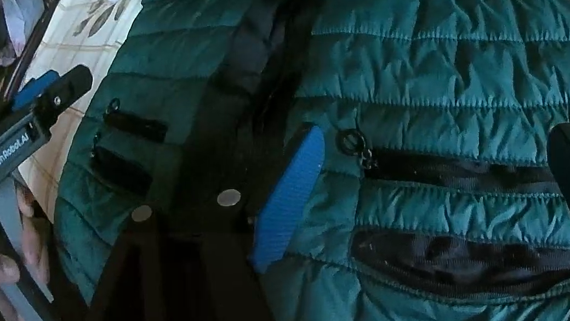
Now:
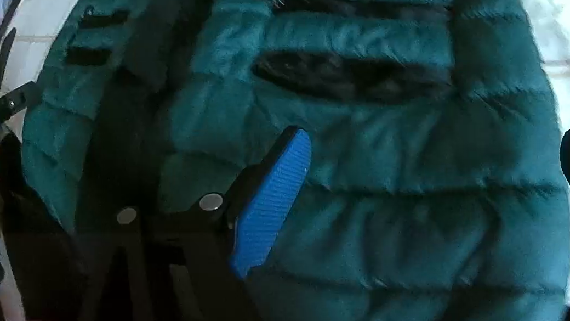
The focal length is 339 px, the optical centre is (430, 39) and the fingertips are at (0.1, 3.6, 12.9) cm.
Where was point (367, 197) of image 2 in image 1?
out of view
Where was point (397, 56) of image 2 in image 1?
[528, 238]
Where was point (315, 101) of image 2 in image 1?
[441, 295]
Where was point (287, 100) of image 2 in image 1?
[407, 297]
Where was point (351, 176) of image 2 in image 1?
out of view
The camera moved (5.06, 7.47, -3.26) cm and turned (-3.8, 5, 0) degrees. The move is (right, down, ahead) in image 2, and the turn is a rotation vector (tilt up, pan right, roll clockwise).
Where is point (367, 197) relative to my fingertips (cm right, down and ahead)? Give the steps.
In image 1: out of view, so can't triangulate
Depth: about 12.9 cm
Right of the camera: about -2.6 cm
Down from the camera: about 6.6 cm
From the fingertips = (right, down, depth) - fingertips = (-2.6, 6.6, 12.9) - (0.1, 3.6, 12.9) = (-2.7, 3.0, 0.0) cm
If I closed now, would that point be between the fingertips? no
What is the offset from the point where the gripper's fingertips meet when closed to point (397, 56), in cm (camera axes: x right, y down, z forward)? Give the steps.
In image 1: (528, 238)
Lens distortion: too large to triangulate
Depth: about 17.3 cm
Right of the camera = (x - centre x) * depth / focal length = (397 - 430) * 17.3 / 339 = -1.7 cm
Down from the camera = (y - centre y) * depth / focal length = (56 - 39) * 17.3 / 339 = 0.9 cm
From the fingertips = (right, down, depth) - fingertips = (-1.7, 0.9, 17.3) - (0.1, 3.6, 12.9) = (-1.8, -2.7, 4.4) cm
If I closed now, would that point be between the fingertips? no
